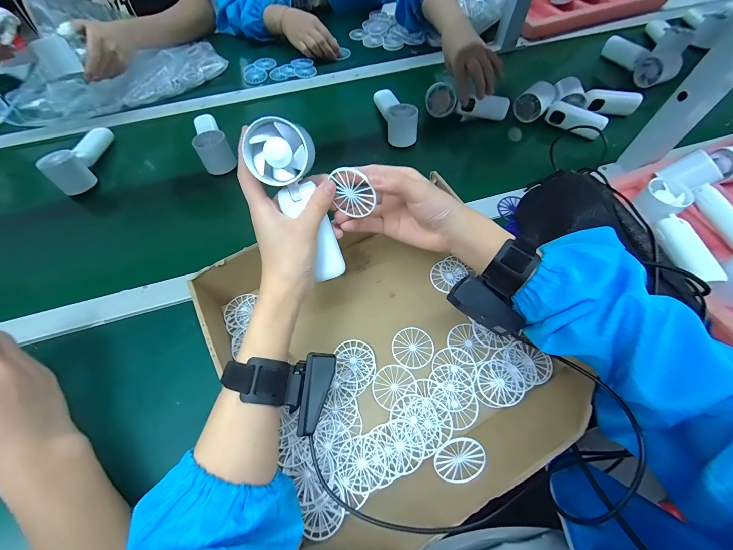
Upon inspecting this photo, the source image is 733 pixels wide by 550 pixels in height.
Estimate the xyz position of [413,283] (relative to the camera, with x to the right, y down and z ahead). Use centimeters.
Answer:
(6.4, 1.2, 42.7)

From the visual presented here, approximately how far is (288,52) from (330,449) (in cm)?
87.4

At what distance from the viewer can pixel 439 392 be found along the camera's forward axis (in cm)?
35.2

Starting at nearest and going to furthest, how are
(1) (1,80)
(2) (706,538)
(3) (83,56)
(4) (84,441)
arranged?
(2) (706,538), (4) (84,441), (3) (83,56), (1) (1,80)

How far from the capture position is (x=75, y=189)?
20.98 inches

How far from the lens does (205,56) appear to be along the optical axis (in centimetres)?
71.3

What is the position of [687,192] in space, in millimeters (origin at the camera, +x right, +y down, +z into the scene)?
(440, -113, 422)

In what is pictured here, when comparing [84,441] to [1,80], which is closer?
[84,441]

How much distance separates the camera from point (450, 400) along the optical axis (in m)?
0.35

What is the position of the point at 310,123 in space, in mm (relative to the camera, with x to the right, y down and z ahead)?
(-207, -563, 1148)

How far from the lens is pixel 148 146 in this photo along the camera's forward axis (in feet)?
2.48

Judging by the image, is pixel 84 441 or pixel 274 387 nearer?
pixel 274 387

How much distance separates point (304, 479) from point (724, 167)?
727mm

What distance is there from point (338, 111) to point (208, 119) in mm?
611

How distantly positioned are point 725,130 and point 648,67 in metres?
0.19

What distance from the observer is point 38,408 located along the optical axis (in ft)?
0.95

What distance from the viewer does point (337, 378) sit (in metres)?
0.36

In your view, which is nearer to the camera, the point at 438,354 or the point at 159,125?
the point at 438,354

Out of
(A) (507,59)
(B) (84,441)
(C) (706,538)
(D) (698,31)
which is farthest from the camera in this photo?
(A) (507,59)

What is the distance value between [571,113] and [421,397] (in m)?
0.57

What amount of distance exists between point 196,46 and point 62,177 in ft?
1.50

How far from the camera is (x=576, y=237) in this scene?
304 millimetres

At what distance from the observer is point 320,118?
1.13 meters
